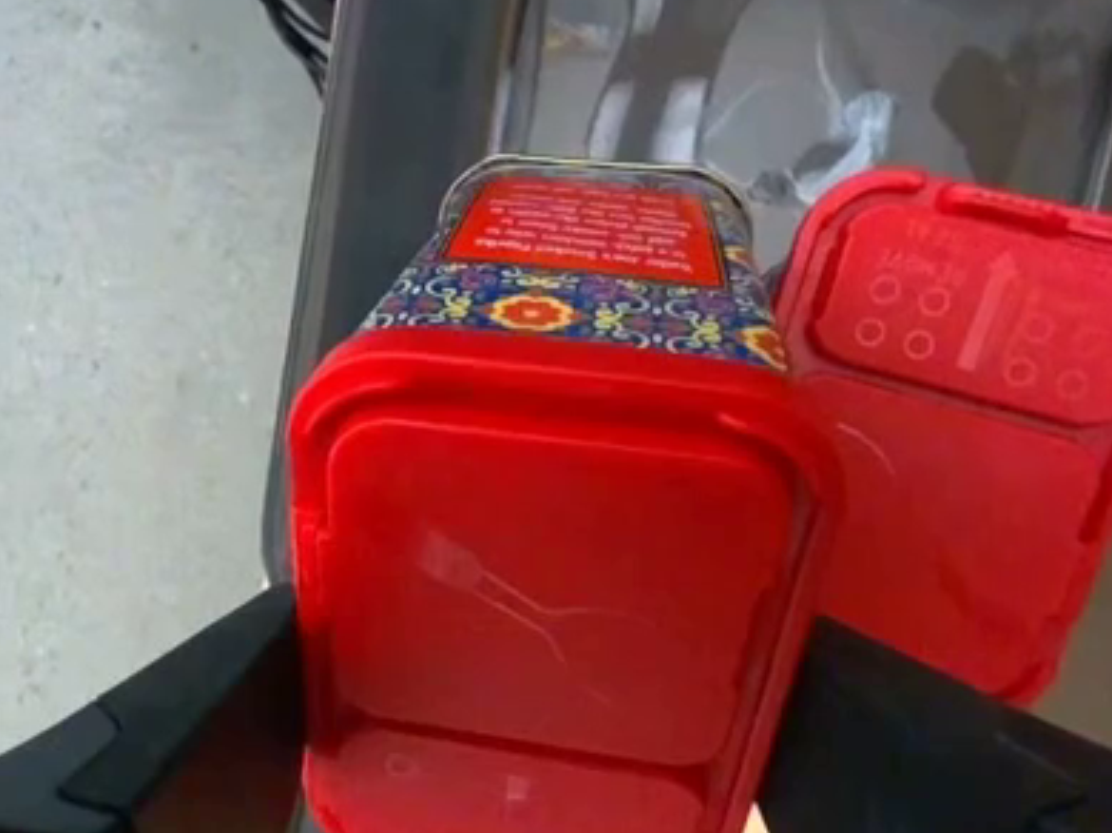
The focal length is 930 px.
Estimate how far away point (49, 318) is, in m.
1.180
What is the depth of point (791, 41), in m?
0.194
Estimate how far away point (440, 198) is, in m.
0.202
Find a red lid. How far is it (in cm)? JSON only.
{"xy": [563, 492], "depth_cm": 7.8}
